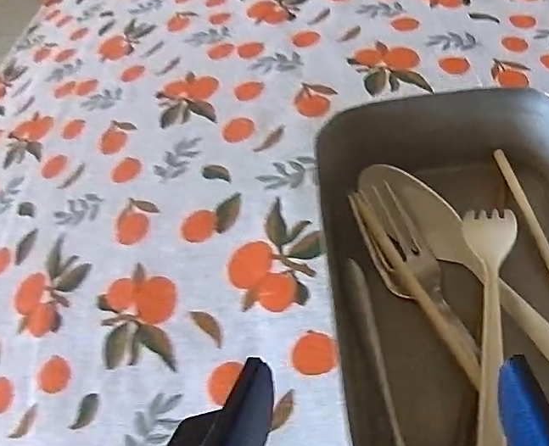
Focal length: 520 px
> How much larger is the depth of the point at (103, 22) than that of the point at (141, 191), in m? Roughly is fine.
0.16 meters
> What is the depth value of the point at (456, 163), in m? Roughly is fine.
0.26 meters
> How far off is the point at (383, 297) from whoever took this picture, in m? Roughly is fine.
0.23 meters
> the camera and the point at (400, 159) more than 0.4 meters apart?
nope
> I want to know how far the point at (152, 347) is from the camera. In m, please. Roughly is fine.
0.25 meters
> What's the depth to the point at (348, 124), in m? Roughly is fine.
0.24 meters
